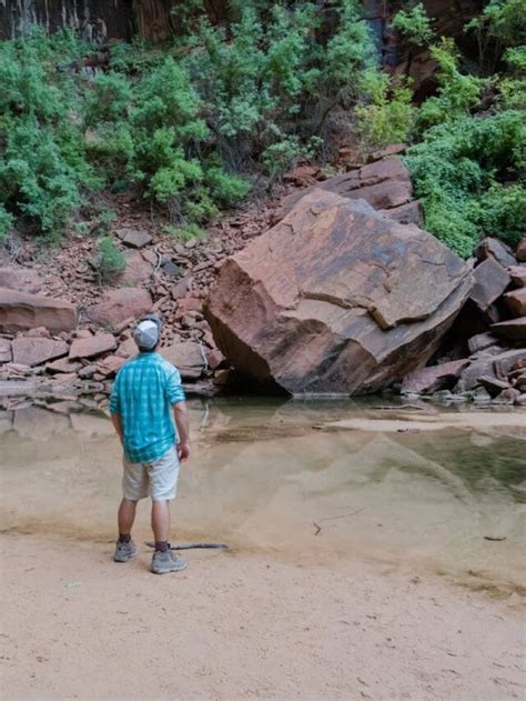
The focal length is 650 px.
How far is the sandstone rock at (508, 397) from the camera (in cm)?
920.3
